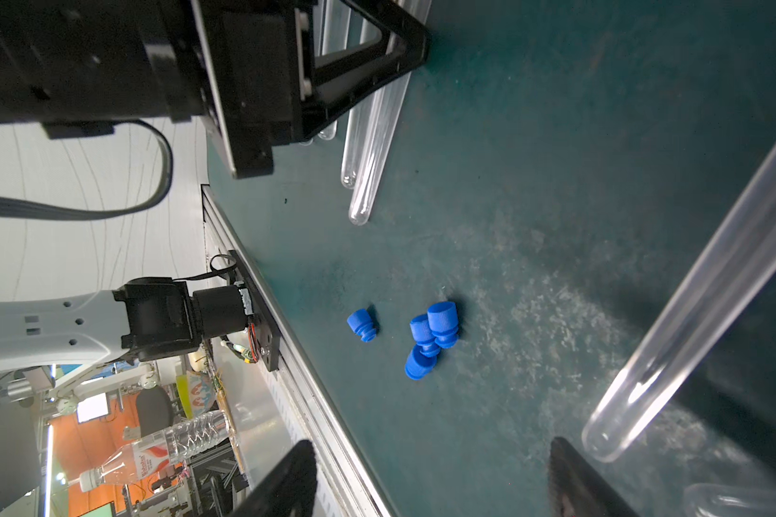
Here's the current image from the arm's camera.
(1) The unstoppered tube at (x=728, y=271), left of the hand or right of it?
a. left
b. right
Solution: b
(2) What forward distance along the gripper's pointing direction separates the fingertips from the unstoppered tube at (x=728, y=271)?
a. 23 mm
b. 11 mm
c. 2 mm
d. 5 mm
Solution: a
